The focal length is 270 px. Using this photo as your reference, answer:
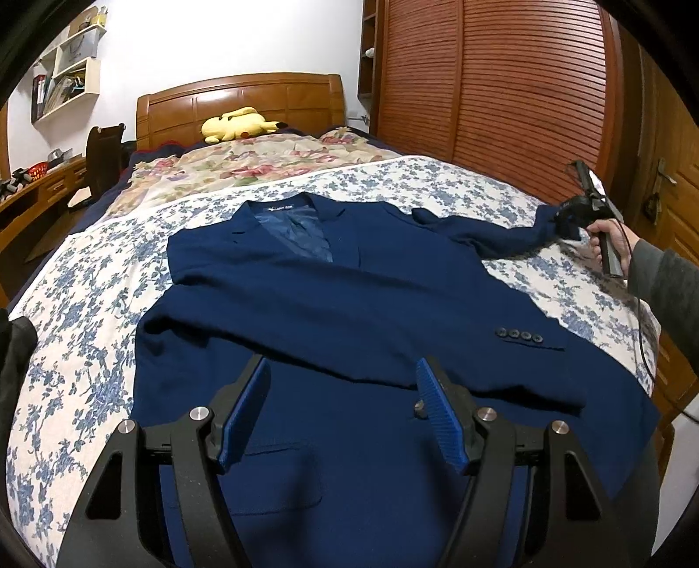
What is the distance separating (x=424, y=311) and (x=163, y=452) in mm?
257

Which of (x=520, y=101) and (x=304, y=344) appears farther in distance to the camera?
(x=520, y=101)

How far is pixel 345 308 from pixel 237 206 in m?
0.426

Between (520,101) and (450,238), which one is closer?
(450,238)

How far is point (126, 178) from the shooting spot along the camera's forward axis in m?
0.909

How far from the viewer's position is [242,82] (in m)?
1.301

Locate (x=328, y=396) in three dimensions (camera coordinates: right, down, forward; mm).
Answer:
(-16, 84, 189)

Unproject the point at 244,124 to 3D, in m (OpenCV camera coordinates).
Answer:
(-0.599, -0.932, 1.289)

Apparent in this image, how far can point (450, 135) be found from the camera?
3.424 feet

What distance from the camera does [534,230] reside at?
0.444 m

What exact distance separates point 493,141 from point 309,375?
1089 millimetres

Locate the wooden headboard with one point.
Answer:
[241, 104]

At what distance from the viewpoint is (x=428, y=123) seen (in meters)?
1.145

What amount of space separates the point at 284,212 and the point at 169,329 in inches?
12.92

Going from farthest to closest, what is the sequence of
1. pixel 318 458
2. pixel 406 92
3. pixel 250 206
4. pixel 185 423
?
pixel 406 92
pixel 250 206
pixel 318 458
pixel 185 423

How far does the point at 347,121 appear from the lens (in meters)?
1.808

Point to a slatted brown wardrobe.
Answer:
(503, 87)

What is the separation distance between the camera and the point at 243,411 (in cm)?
7.5

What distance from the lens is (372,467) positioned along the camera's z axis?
0.144 metres
